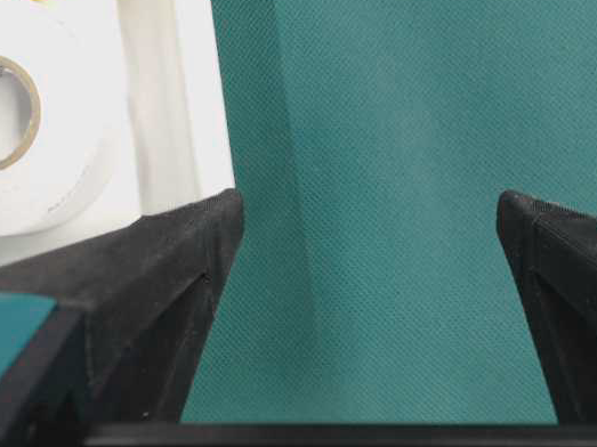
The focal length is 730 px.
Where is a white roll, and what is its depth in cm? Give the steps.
Location: (57, 171)
Opposite edges: (54, 19), (54, 226)
Apparent size = 226 − 19 = 207 px
True size ≈ 6.3 cm
Distance = focal length × true size / apparent size = 730 × 6.3 / 207 = 22.2 cm
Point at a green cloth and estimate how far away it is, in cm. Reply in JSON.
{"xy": [425, 61], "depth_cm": 22.7}
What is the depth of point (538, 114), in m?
0.22
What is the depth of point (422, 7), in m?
0.23
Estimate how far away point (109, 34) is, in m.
0.24
